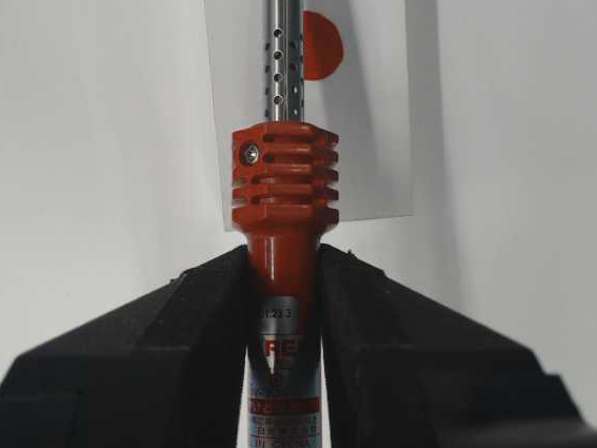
depth of the red-orange handle near (282, 182): 0.148 m.
distance camera to the spot at (2, 260): 0.206 m.
Euclidean distance the spot at (148, 7) to the spot at (10, 259): 0.086 m.
depth to the spot at (148, 7): 0.200 m.
